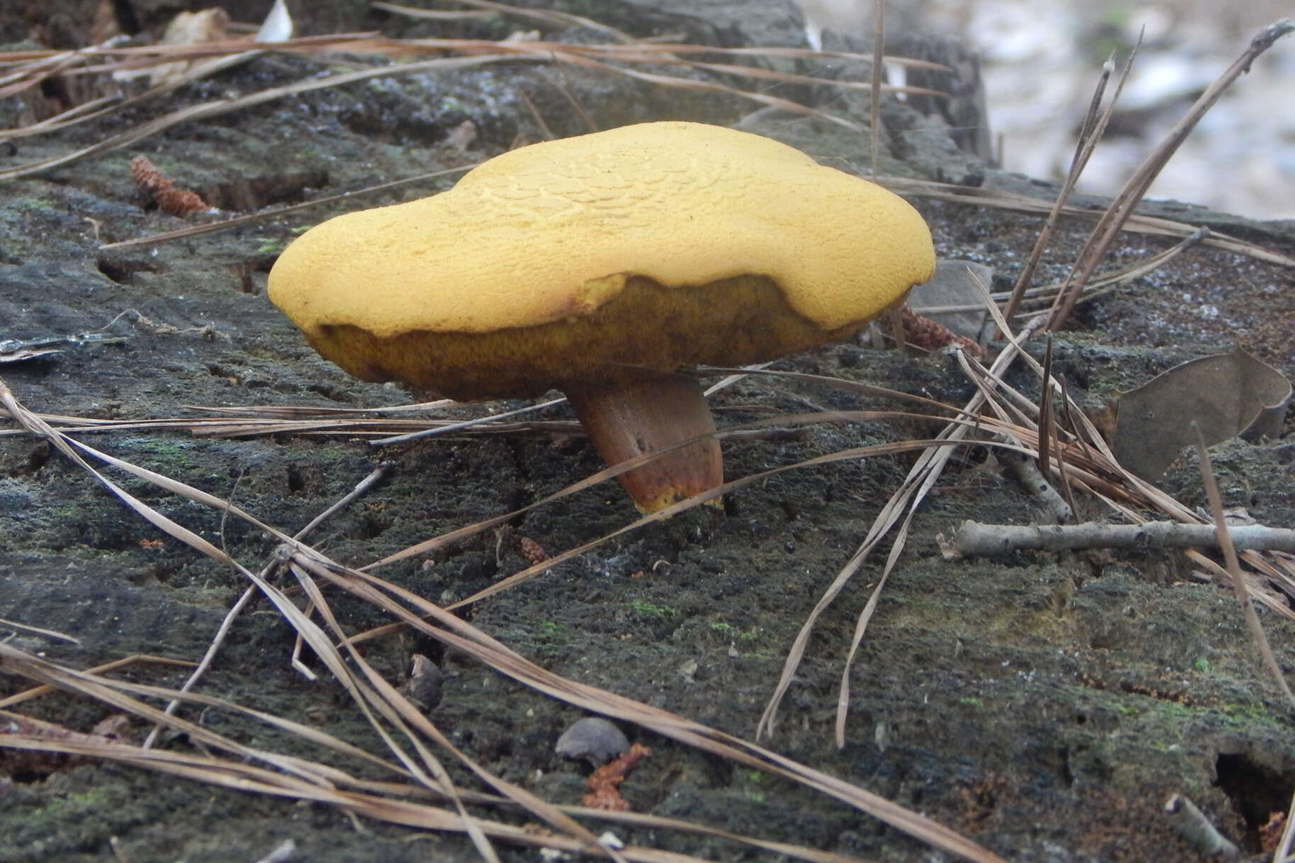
### What size is the bolete mushroom at (611, 279) along its longest edge (cm)? No need to be exact. Answer in a sentence.
It comes to about 7 centimeters.

### At what distance from the camera does the dry leaf at (1202, 404) appear (cm)? No need to be exact. Tell me briefly.
22 centimeters from the camera.

### So how far is the dry leaf at (1202, 404) from the mushroom stem at (652, 430) (cm)? No need to be exact. Tell me briefly.
Roughly 7 centimeters.

